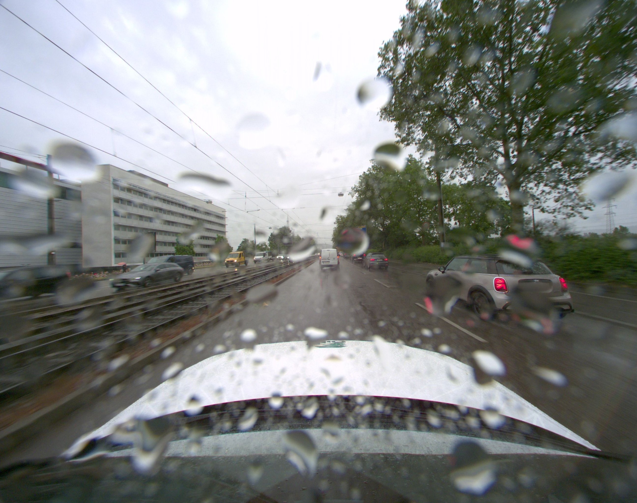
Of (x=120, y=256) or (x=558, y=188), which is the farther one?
(x=120, y=256)

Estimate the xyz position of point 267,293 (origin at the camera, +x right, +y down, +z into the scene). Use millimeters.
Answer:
(-2117, 1655, 9153)

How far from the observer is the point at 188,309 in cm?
817

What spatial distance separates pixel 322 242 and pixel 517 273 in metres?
15.5

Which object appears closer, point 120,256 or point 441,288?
point 441,288

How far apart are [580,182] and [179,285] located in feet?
72.9

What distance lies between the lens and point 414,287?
9799 millimetres

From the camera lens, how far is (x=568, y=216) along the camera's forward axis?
1410 cm

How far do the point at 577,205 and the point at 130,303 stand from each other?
2390 centimetres

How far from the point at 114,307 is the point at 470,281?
12.1m

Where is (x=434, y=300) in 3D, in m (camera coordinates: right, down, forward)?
(3.42, 1.52, 7.30)

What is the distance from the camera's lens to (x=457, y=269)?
652cm

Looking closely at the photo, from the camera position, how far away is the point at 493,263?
498cm

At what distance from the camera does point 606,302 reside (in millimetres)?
6251

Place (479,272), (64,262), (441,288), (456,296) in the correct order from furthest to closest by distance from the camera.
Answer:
(64,262)
(441,288)
(456,296)
(479,272)

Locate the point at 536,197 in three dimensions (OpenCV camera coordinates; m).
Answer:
(14.93, -3.66, 16.70)

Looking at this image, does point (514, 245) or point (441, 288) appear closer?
point (441, 288)

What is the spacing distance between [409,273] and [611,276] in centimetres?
884

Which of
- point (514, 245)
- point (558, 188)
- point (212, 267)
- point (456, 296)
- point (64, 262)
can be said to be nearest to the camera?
point (456, 296)

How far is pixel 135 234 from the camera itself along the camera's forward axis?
6483 cm

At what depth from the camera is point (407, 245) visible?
31025 millimetres

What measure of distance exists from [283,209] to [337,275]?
782 cm

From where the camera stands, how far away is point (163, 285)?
50.7ft
